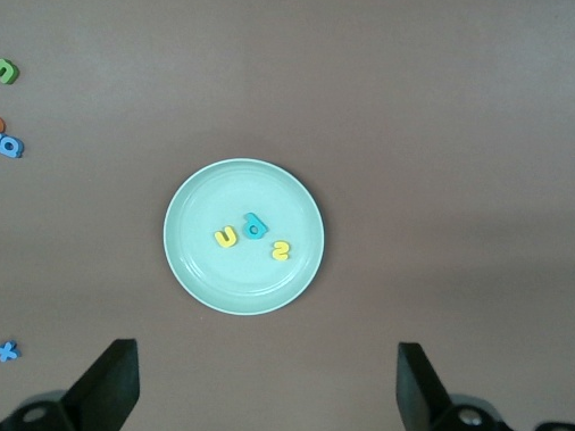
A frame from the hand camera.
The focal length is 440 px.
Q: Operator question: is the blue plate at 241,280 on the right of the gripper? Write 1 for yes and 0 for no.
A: 0
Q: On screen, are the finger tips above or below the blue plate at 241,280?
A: The finger tips appear below the blue plate at 241,280 in the 2D image.
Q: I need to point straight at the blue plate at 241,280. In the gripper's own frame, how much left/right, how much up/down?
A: The gripper should go 6.2 cm left and 10.2 cm down.
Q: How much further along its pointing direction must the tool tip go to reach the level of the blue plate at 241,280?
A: 39.9 cm along the approach axis.
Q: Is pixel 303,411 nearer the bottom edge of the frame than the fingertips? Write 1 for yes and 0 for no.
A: 1.
